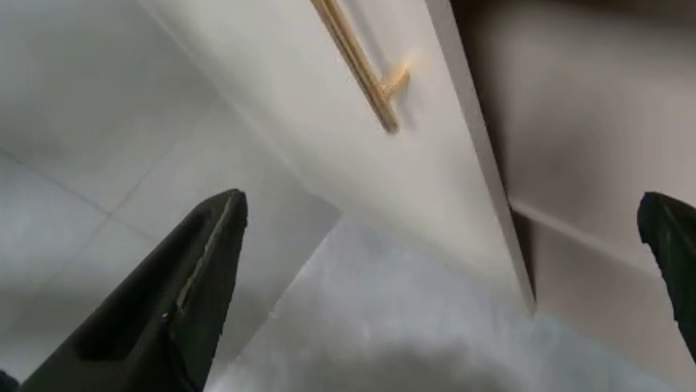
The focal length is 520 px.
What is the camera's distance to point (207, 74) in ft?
2.122

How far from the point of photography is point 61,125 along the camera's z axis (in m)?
0.574

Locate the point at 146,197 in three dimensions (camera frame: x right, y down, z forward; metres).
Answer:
(-0.242, 0.003, 0.672)

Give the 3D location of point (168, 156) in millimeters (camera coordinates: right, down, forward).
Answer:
(-213, -47, 666)

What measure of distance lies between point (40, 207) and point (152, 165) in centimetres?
12.2

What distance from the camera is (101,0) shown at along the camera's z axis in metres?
0.548

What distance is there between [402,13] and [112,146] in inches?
18.42

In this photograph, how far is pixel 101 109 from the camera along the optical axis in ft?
1.943

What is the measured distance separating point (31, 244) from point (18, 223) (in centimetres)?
3.1

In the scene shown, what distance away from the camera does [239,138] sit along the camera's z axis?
0.723 metres

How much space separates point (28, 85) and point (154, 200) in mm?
193

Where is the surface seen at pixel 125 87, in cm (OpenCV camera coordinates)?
(-23.5, -11.6, 59.9)

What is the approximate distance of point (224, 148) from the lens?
71.4 centimetres

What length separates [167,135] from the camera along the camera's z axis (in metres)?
0.652

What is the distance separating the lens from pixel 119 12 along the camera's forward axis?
22.12 inches

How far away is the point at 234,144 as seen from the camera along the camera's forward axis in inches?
28.44
